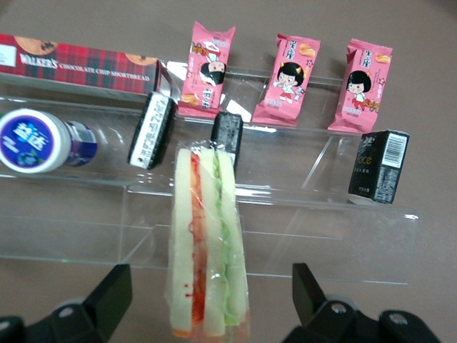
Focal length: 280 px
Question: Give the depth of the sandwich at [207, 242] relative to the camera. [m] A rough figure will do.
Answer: 0.19

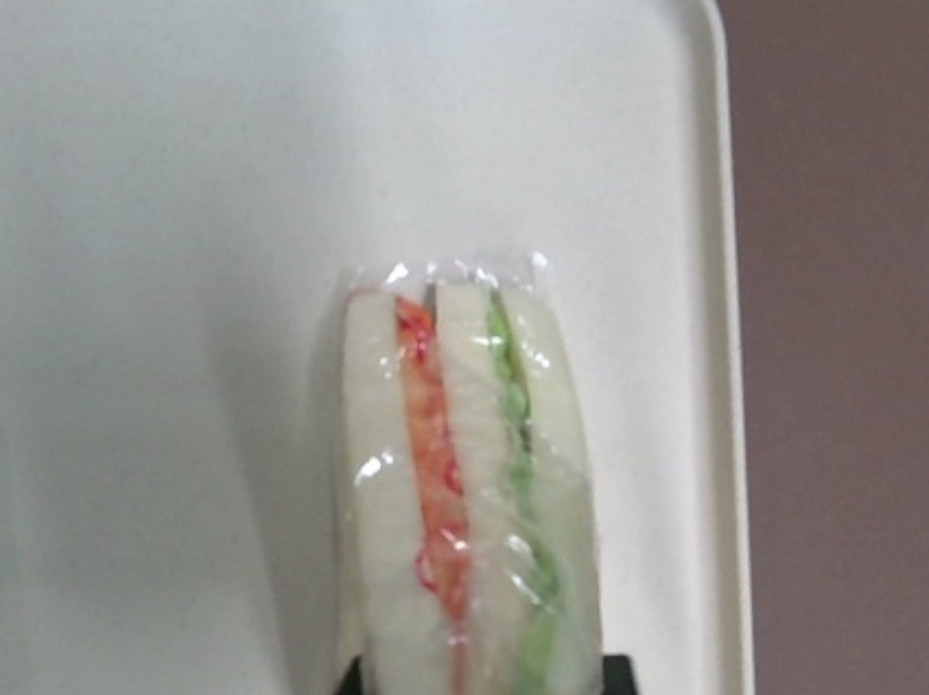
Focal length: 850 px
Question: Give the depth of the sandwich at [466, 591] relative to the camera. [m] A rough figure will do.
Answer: 0.14

